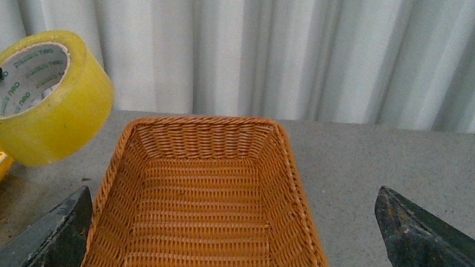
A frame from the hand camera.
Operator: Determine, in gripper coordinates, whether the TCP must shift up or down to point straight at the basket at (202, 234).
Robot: down
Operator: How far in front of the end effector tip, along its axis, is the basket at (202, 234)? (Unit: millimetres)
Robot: 222 mm
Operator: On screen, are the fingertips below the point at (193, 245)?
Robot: no
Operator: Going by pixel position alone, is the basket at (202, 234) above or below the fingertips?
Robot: below
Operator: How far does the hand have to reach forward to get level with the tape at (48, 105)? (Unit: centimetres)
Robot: 13.9 cm
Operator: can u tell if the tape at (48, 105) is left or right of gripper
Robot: left
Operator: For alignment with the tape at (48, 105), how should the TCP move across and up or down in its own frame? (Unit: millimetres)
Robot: 115 mm left, then 45 mm down
